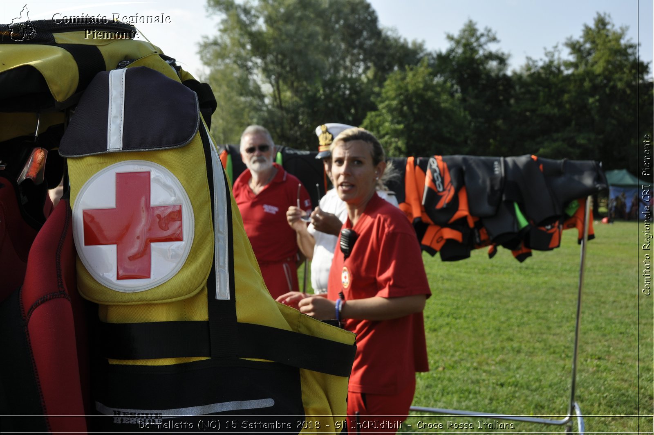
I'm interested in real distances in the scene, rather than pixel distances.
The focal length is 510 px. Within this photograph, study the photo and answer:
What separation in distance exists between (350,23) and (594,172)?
42.2m

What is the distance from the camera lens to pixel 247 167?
4.97m

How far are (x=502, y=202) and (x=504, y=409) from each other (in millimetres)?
1788

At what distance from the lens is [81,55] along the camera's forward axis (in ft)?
3.67

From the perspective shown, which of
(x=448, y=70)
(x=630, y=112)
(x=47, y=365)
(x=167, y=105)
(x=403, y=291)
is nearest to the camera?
(x=47, y=365)

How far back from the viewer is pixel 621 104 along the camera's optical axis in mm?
31984

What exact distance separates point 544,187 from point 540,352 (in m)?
2.78

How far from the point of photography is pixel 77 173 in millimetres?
1074

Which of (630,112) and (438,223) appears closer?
(438,223)

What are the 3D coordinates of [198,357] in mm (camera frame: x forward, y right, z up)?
(1043, -261, -284)

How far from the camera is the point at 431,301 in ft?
27.5

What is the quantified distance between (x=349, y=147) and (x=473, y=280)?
26.9ft

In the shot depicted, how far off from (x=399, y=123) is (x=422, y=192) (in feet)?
98.4

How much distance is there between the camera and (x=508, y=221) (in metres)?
4.18

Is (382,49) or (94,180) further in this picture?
(382,49)

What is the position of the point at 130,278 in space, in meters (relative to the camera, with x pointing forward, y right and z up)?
(1.05, -0.40, -0.12)

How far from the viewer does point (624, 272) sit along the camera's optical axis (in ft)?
36.2

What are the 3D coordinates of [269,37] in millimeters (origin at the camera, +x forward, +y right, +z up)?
(29172, -3267, 10231)

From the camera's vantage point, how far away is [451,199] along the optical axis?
4277 millimetres

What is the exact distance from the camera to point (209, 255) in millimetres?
1055

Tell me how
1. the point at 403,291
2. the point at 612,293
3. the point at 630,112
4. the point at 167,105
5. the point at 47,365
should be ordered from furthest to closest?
1. the point at 630,112
2. the point at 612,293
3. the point at 403,291
4. the point at 167,105
5. the point at 47,365

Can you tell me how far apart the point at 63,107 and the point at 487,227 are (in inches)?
144

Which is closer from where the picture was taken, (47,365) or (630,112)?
(47,365)
